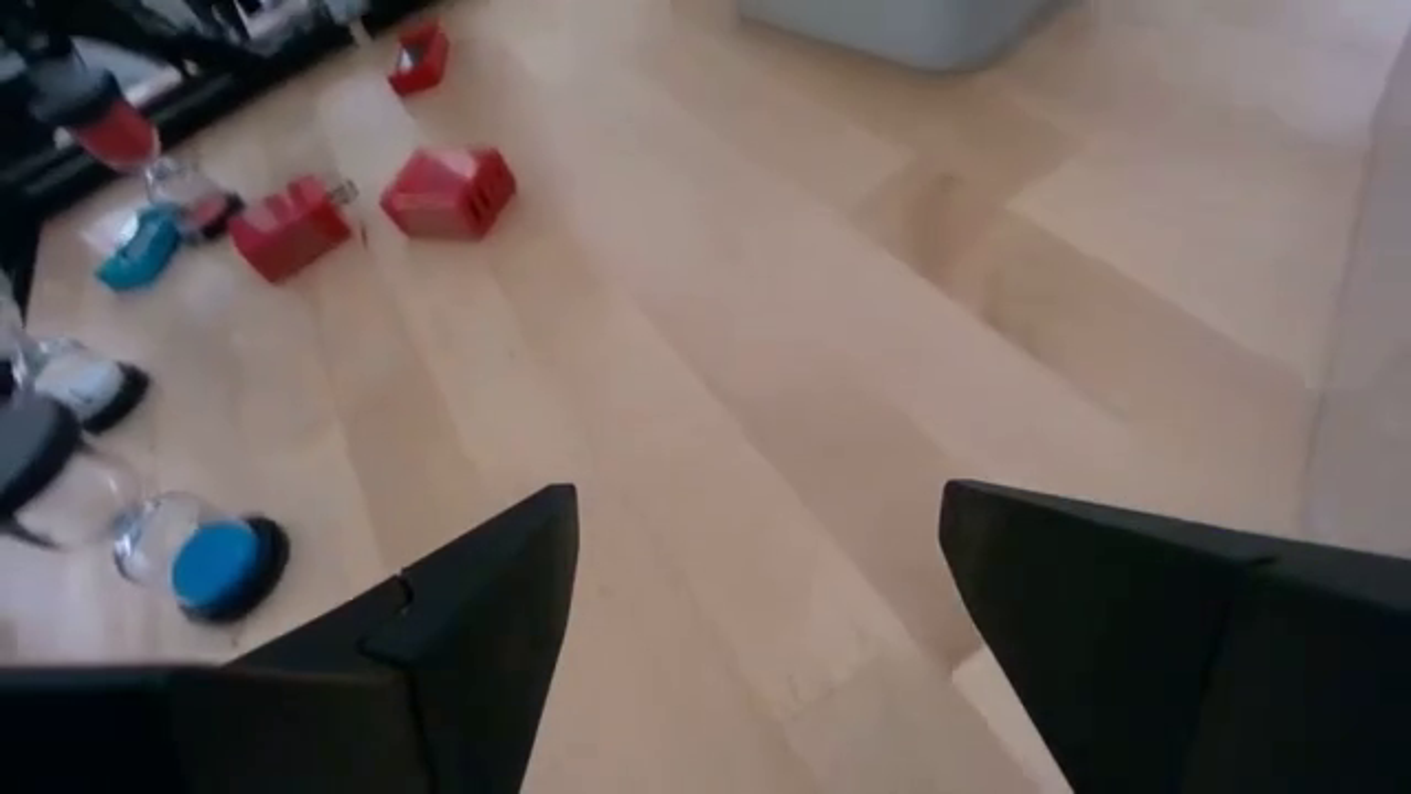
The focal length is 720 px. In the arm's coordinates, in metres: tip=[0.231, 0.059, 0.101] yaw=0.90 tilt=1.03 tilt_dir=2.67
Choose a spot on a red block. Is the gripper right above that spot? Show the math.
Red block: pixel (448, 195)
Where the gripper would land: (874, 702)
Gap right in the image ~ -0.179 m
Gap up in the image ~ 0.251 m
Image right, in the arm's axes = (cos(yaw), sin(yaw)) = (cos(0.90), sin(0.90)) = (0.622, 0.783)
Image up, in the arm's axes = (-sin(yaw), cos(yaw)) = (-0.783, 0.622)
Move = gap right * image right + gap up * image up = -0.179 * (0.622, 0.783) + 0.251 * (-0.783, 0.622) = (-0.308, 0.016) m
Target = tip + move = (0.231, 0.059) + (-0.308, 0.016) = (-0.077, 0.075) m
Length of the move = sqrt((-0.308)**2 + 0.016**2) = 0.308 m
Lined up (within 0.02 m)? 0.308 >= 0.02, so no
